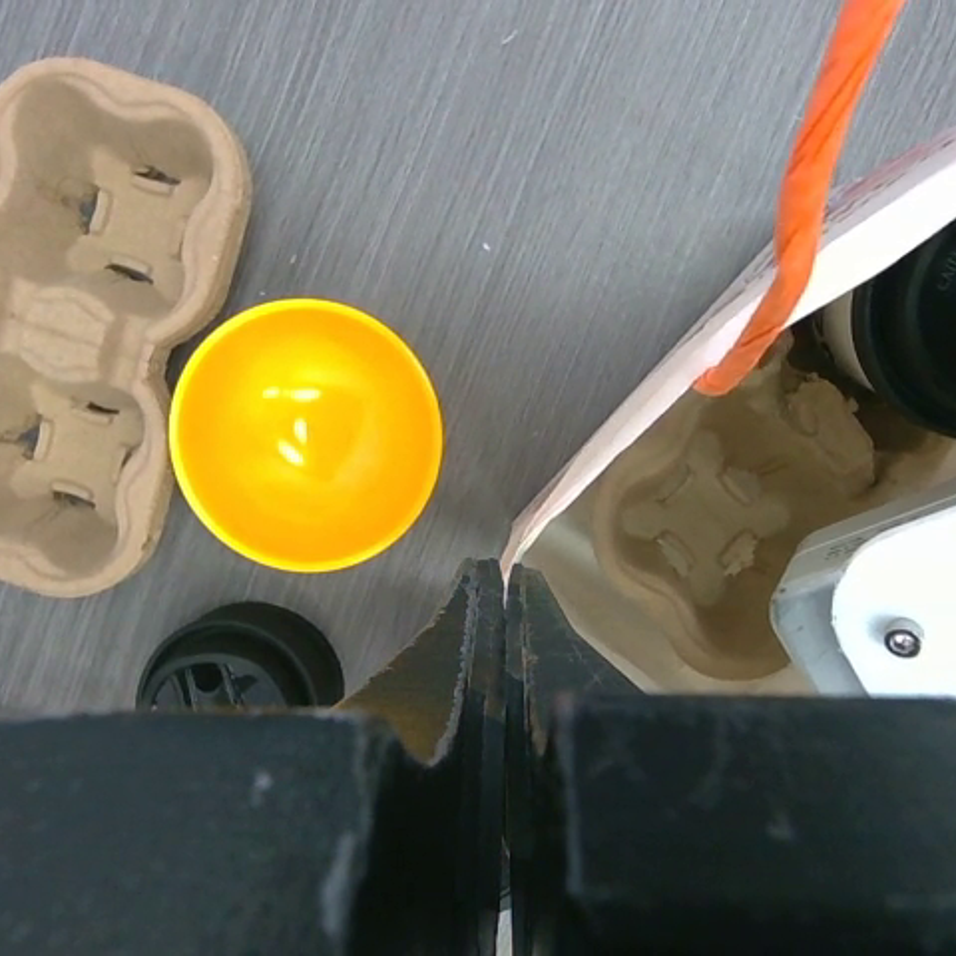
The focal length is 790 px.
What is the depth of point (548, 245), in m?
0.372
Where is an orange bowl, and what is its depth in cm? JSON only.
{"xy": [301, 433], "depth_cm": 35.1}
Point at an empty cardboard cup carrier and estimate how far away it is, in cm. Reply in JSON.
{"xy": [70, 331], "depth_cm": 31.2}
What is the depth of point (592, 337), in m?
0.377
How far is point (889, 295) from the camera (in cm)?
24.7
